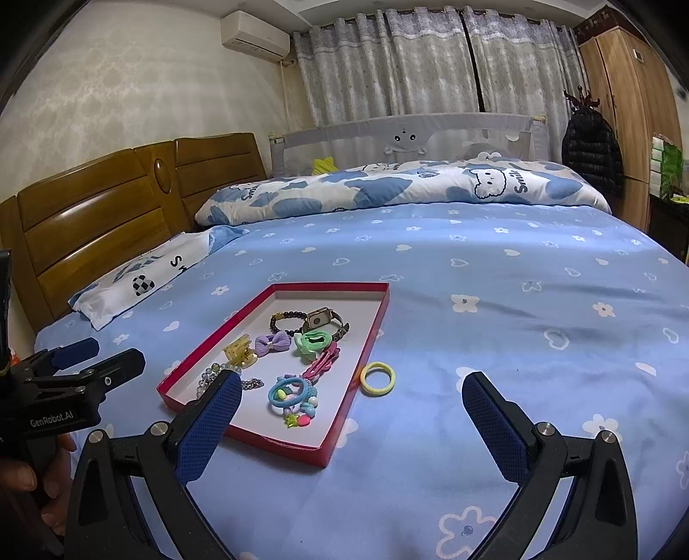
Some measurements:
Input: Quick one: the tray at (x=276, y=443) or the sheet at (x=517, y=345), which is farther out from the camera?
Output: The sheet is the more distant one.
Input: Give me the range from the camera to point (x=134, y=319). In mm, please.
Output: Point (x=134, y=319) sits about 474 millimeters away.
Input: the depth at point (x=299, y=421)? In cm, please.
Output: Depth: 22 centimeters.
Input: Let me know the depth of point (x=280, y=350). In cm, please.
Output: Estimated at 32 centimeters.
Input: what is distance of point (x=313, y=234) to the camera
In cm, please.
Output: The camera is 79 centimeters from point (x=313, y=234).
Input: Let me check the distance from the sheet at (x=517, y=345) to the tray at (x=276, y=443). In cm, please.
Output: Around 27 centimeters, point to point.
